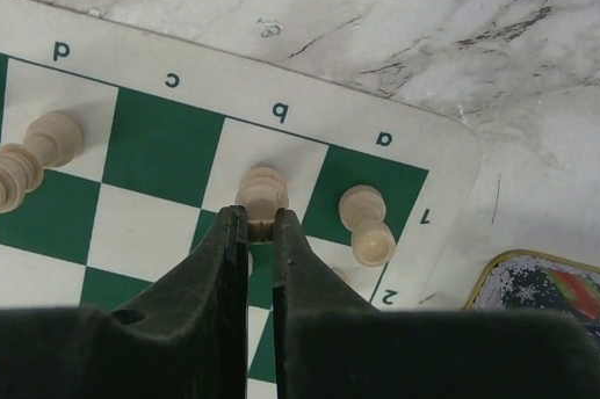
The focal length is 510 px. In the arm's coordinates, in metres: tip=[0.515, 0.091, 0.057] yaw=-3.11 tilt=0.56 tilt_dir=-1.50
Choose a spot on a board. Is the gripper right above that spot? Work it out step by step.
Board: pixel (190, 114)
Where the gripper would land: (267, 190)
Gap right in the picture ≈ -0.026 m
Gap up in the picture ≈ 0.024 m
Picture right, in the arm's axes = (cos(yaw), sin(yaw)) = (cos(-3.11), sin(-3.11)) = (-1.000, -0.032)
Picture up, in the arm's axes = (-sin(yaw), cos(yaw)) = (0.032, -1.000)
Move = gap right × picture right + gap up × picture up = -0.026 × (-1.000, -0.032) + 0.024 × (0.032, -1.000) = (0.027, -0.023) m
New position = tip + move = (0.515, 0.091) + (0.027, -0.023) = (0.542, 0.068) m
Distance to move = √(0.027² + (-0.023)²) = 0.035 m
Lined up (within 0.02 m)? 0.035 ≥ 0.02, so no
